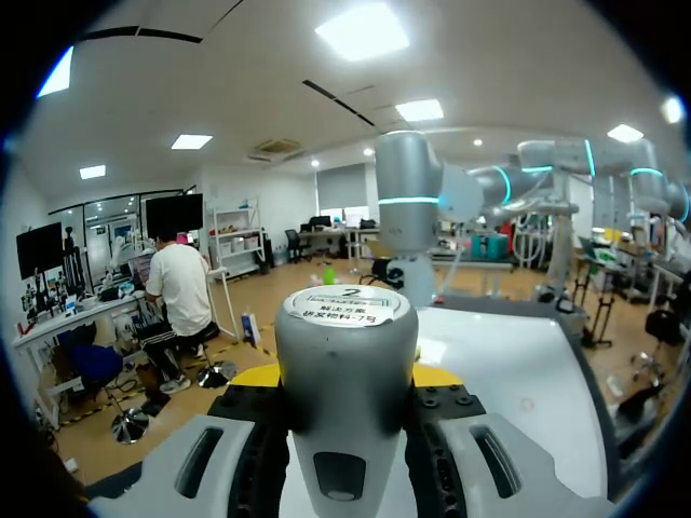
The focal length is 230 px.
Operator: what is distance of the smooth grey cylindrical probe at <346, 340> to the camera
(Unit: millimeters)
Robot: 62 mm
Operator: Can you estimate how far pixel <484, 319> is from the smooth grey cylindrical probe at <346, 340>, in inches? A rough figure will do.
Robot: 26 in
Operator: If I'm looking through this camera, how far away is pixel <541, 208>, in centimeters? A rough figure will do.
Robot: 132 cm
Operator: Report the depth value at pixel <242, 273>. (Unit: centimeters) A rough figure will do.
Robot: 454 cm
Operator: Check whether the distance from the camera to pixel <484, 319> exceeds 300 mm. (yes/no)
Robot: Yes
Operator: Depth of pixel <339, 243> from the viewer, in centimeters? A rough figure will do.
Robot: 562 cm
